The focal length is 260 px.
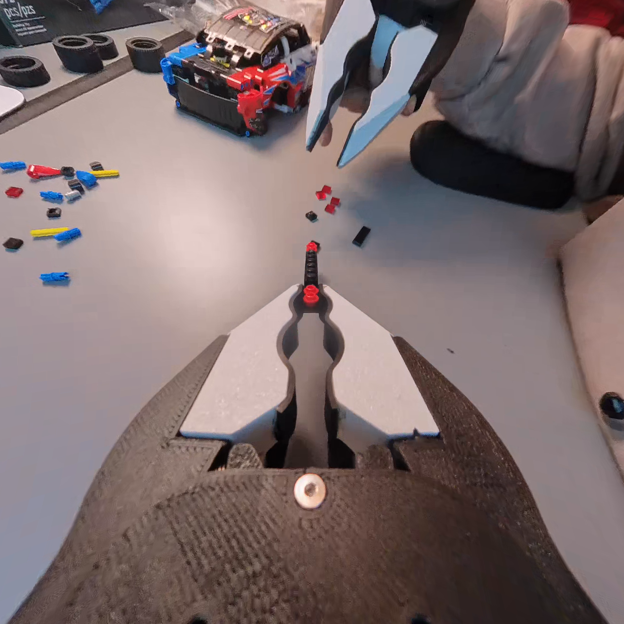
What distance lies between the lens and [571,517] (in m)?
0.142

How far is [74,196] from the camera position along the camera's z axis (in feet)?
0.706

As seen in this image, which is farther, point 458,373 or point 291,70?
point 291,70

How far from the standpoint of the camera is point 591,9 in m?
0.658

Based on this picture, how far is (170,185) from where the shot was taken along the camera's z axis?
0.787 feet

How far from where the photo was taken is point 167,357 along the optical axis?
162mm

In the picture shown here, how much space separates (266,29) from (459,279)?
13.06 inches

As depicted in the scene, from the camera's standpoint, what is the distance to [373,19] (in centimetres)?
17.7

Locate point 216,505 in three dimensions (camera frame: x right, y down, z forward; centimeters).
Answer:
(-1.8, 3.5, 4.8)

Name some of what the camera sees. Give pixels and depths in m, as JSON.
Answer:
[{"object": "car", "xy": [241, 81], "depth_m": 0.259}, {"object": "desk", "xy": [169, 304], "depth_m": 0.180}, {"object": "black strip", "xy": [310, 266], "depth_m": 0.164}]

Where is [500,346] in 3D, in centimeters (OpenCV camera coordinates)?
(13.9, 2.6, 19.3)

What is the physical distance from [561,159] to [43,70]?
57.5 cm

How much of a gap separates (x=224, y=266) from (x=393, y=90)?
172 mm

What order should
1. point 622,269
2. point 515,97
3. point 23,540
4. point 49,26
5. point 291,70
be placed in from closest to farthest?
point 23,540
point 622,269
point 515,97
point 291,70
point 49,26

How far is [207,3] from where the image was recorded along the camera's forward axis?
1.302ft

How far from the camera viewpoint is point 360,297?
202 millimetres

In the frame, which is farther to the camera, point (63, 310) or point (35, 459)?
point (63, 310)

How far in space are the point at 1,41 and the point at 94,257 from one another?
40.1 cm
